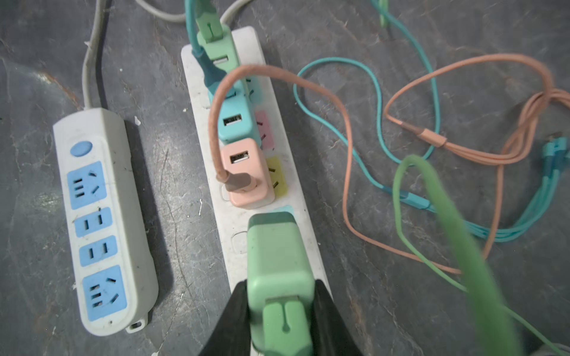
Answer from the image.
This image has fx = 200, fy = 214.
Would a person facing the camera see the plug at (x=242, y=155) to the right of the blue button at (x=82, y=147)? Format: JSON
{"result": "no"}
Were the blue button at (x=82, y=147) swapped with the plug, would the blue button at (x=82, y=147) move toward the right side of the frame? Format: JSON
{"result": "yes"}
